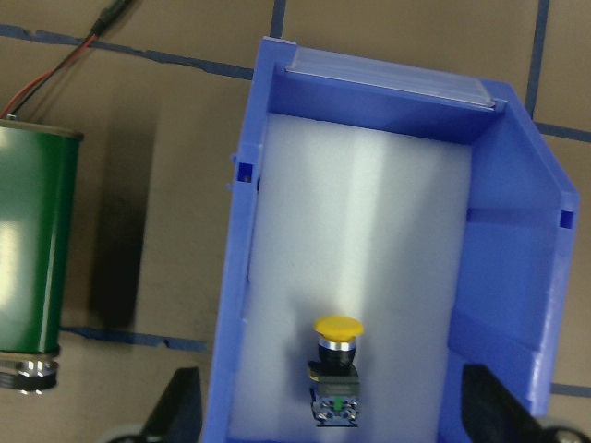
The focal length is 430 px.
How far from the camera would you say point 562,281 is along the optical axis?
0.254 metres

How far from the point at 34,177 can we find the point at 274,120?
177 mm

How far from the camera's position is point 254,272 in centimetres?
34.5

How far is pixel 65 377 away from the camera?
366 millimetres

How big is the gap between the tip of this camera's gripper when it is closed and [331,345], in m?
0.167

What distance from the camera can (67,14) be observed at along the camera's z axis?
357mm

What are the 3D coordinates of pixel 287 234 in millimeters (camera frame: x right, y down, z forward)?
(-8, 11, 347)

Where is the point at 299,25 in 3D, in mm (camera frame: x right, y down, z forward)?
(2, -171, 374)

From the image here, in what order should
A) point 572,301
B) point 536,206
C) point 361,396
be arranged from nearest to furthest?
point 536,206 < point 361,396 < point 572,301

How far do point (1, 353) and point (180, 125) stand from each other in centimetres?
21.4

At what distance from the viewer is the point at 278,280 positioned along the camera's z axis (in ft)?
1.139

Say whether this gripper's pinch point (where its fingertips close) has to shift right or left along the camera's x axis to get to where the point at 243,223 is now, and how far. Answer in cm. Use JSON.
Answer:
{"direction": "left", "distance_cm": 4.2}

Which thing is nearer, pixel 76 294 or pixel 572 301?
pixel 76 294

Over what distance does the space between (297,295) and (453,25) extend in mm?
278

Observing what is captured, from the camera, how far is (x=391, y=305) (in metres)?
0.356

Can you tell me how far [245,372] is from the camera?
346 millimetres

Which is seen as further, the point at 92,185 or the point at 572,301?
the point at 572,301

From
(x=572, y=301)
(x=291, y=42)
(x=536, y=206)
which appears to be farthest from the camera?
(x=572, y=301)

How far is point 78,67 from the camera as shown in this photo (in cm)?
35.9

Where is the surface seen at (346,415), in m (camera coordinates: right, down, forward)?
(0.037, 0.147, 0.326)

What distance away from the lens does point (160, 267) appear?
370 mm

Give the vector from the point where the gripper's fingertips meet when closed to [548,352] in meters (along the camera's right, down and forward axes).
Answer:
(0.139, 0.021, 0.096)

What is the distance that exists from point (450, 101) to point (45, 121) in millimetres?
326

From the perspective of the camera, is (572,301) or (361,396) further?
(572,301)

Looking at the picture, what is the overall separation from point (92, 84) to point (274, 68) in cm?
16.7

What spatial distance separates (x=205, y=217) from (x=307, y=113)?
4.89 inches

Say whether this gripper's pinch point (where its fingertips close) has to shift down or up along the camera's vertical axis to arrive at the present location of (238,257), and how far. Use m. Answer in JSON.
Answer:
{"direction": "up", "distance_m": 0.038}
